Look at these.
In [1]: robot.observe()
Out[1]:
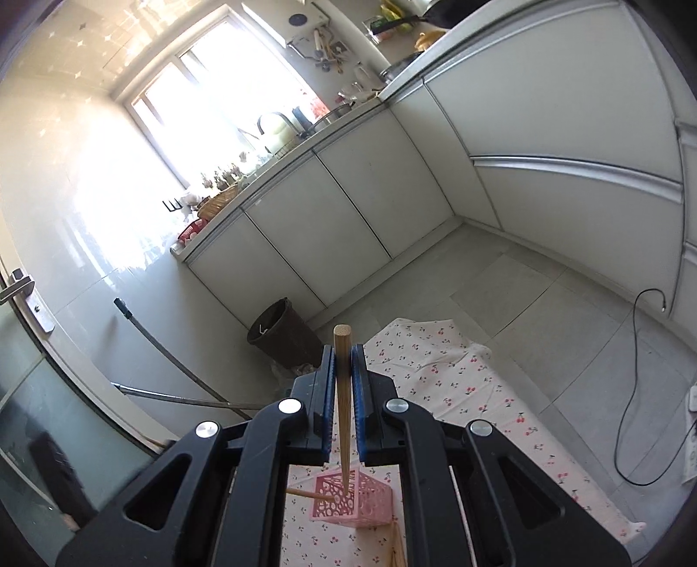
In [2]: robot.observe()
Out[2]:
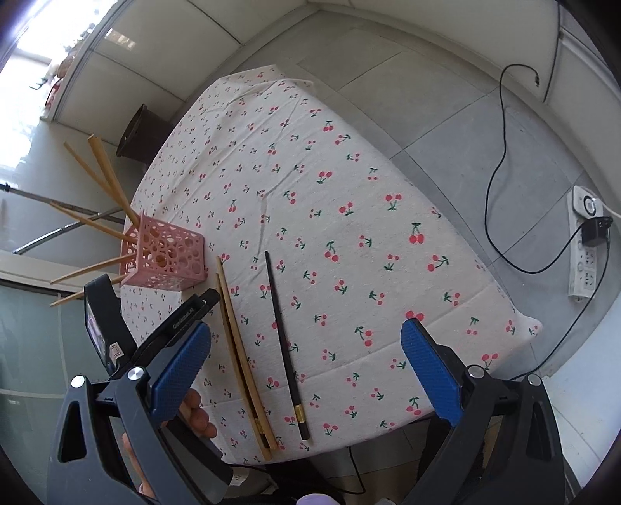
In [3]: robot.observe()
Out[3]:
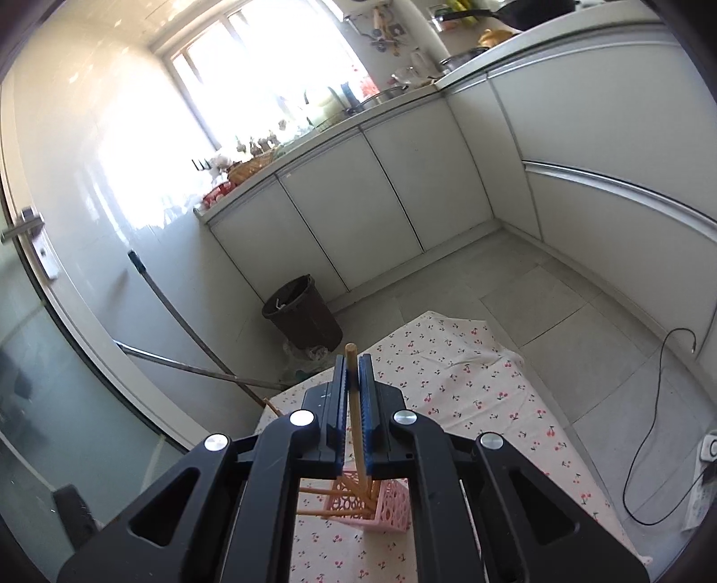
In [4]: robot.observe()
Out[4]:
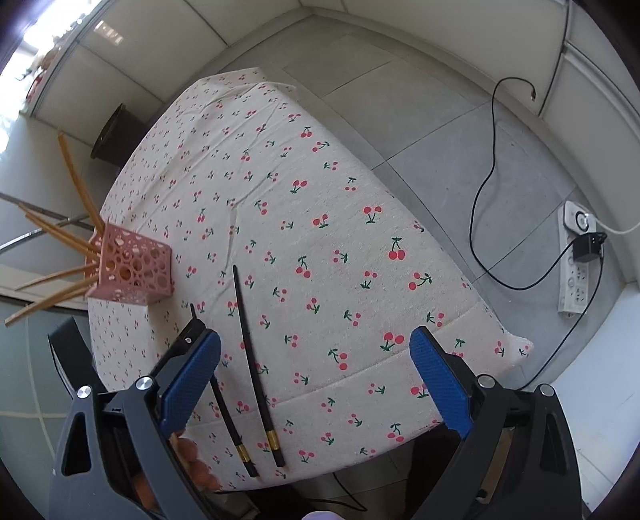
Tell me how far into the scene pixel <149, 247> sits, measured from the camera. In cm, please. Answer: about 24.8 cm
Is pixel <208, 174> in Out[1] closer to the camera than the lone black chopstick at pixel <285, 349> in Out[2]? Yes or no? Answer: no
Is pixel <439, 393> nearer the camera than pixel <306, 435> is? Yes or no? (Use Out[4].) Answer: yes
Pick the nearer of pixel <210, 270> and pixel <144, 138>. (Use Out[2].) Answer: pixel <210, 270>
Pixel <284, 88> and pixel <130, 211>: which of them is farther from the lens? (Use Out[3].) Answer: pixel <284, 88>
